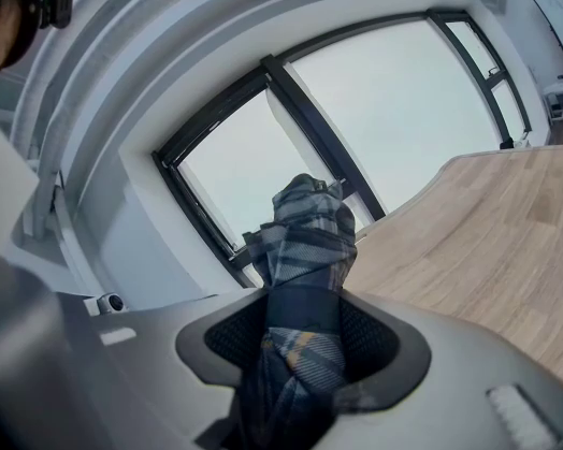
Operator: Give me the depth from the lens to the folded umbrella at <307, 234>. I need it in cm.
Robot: 8.8 cm.
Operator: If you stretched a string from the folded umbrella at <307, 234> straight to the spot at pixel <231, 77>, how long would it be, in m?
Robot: 1.079 m.
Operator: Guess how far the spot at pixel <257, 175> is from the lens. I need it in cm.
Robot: 93.7 cm.
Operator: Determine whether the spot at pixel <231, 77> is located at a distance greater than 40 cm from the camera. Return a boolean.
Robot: True
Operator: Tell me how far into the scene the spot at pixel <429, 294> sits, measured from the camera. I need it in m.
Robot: 0.226 m.
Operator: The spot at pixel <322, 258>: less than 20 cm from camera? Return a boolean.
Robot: True
